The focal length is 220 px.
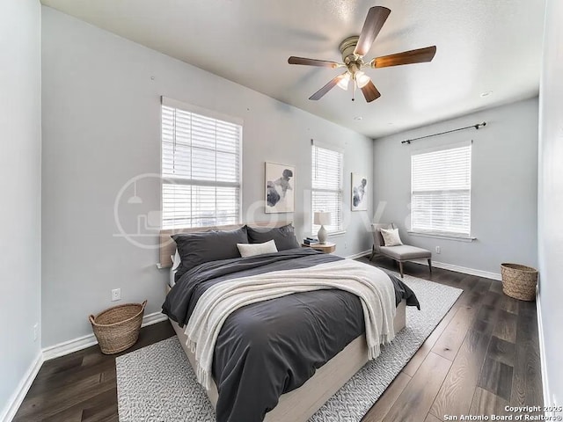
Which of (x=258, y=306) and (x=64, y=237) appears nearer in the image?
(x=258, y=306)

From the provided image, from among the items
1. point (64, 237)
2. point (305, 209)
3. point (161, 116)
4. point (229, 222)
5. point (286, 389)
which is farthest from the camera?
point (305, 209)

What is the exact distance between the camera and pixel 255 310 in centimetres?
134

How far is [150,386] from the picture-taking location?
5.08 ft

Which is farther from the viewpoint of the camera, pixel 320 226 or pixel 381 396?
pixel 320 226

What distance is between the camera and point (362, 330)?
162 centimetres

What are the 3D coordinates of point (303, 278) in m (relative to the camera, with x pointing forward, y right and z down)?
(1.78, 0.18, 0.55)

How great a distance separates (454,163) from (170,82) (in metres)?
4.81

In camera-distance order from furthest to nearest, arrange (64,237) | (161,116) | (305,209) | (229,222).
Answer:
(305,209) → (229,222) → (161,116) → (64,237)

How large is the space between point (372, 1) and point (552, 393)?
2.85 meters

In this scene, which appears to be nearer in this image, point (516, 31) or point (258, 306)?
point (258, 306)

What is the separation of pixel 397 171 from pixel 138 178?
16.1 feet

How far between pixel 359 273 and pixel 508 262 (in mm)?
3410

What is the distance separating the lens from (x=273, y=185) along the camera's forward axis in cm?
341

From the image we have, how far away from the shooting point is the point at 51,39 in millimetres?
1877

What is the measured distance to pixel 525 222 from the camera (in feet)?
11.1

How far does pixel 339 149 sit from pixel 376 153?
1.37 metres

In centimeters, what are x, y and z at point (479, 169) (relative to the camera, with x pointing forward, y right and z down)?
(380, 344, -72)

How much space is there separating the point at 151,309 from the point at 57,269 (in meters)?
0.91

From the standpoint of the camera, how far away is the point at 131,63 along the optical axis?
88.4 inches

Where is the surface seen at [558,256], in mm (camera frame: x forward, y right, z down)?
(1163, 1469, 241)

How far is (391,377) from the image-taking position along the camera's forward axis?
1631 mm

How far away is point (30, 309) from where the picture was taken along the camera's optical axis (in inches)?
65.4
